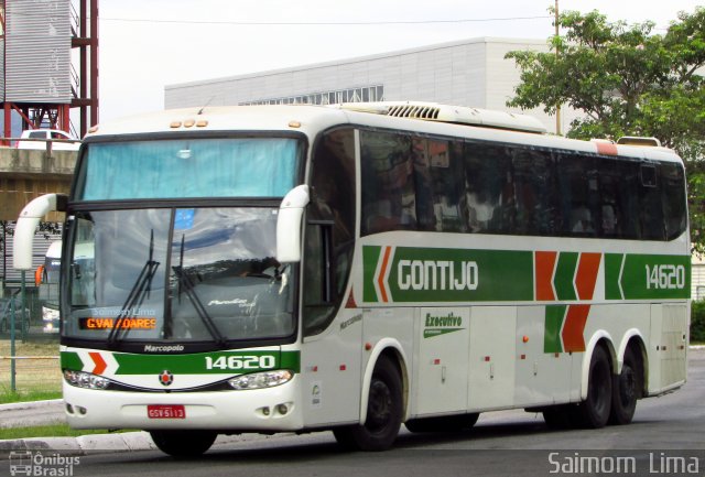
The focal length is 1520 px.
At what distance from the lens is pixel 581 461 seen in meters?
13.7

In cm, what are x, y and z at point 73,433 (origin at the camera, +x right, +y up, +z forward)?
(-299, -209, 1625)

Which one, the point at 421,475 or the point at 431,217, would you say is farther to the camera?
the point at 431,217

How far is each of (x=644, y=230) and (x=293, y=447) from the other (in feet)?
21.1

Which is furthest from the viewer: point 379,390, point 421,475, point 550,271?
point 550,271

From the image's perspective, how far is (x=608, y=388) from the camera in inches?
757

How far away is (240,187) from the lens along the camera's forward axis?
13594 mm

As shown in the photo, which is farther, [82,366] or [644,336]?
[644,336]

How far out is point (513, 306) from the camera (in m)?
17.1

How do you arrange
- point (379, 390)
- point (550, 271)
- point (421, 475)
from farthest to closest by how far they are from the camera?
point (550, 271), point (379, 390), point (421, 475)

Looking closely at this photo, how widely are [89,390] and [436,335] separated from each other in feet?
12.8

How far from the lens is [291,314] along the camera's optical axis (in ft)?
43.4

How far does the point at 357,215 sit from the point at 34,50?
59677 mm

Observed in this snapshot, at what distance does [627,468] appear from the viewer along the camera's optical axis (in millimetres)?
12906

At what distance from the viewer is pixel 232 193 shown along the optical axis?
44.5 ft

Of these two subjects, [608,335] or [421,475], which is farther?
[608,335]

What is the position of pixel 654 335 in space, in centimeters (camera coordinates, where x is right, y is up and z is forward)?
(404, -129, 2027)

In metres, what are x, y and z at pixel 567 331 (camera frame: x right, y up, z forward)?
(2.59, -1.11, 18.25)

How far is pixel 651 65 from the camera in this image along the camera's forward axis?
41938mm

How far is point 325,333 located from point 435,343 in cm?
230

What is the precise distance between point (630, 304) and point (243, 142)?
302 inches

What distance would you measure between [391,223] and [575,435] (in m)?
4.23

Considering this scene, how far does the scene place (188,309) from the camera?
43.7ft
